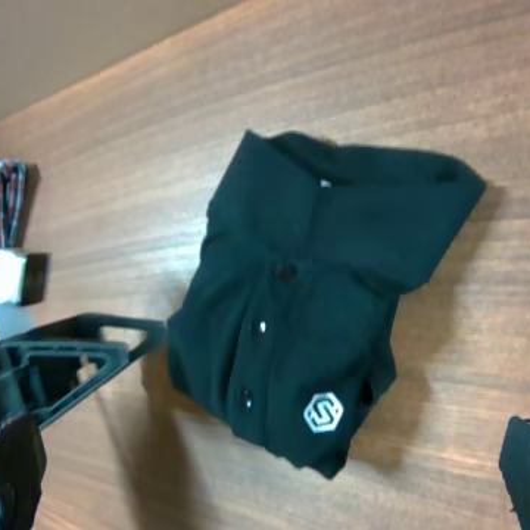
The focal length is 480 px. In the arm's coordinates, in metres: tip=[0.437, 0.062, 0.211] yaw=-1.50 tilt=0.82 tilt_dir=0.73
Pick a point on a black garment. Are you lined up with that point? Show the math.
Black garment: pixel (336, 220)
Spot straight below the gripper: (495, 384)
Error right in the image ≈ -0.083 m
Error up in the image ≈ 0.101 m
Image right, in the arm's axes = (cos(yaw), sin(yaw)) = (cos(-1.50), sin(-1.50)) = (0.071, -0.997)
Image up, in the arm's axes = (-sin(yaw), cos(yaw)) = (0.997, 0.071)
Move = error right × image right + error up × image up = -0.083 × (0.071, -0.997) + 0.101 × (0.997, 0.071) = (0.095, 0.090) m
New position = tip + move = (0.437, 0.062) + (0.095, 0.090) = (0.532, 0.152) m
Distance to move = √(0.095² + 0.090²) = 0.131 m
Lined up (within 0.02 m)? 0.131 ≥ 0.02, so no
